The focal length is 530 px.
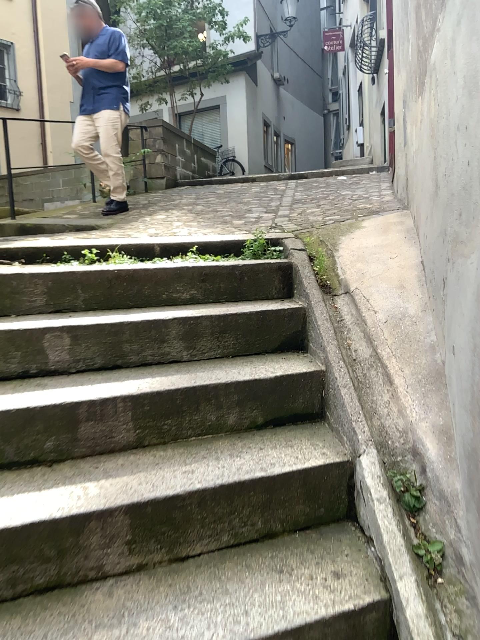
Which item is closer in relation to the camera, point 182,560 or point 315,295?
point 182,560

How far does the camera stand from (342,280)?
2256 millimetres

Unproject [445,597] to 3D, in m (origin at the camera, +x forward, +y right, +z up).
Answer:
(1.19, 0.46, -0.63)

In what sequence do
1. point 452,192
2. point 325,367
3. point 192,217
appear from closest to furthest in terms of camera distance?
1. point 452,192
2. point 325,367
3. point 192,217

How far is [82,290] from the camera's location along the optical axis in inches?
85.7

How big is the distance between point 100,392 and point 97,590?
0.56 meters

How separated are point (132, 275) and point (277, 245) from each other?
89 centimetres

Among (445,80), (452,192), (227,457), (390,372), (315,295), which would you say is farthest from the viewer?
(315,295)

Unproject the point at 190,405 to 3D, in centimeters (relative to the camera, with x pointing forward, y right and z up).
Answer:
(170, -16, -29)

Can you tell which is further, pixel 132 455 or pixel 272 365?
pixel 272 365

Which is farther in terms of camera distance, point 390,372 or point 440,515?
point 390,372

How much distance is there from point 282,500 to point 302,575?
0.24 m

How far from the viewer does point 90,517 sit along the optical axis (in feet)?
4.23

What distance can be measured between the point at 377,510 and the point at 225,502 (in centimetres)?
39

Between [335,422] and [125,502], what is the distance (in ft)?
2.34

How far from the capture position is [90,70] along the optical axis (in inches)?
169

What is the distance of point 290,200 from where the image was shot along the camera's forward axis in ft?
13.4

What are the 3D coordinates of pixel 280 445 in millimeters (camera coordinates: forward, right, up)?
(1616, 124, -399)

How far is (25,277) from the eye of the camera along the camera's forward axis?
2.14 metres

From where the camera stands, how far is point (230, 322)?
81.5 inches

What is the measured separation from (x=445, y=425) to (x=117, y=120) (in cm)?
383

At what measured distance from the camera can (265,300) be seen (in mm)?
2359

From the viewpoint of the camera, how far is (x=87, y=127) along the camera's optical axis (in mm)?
4441
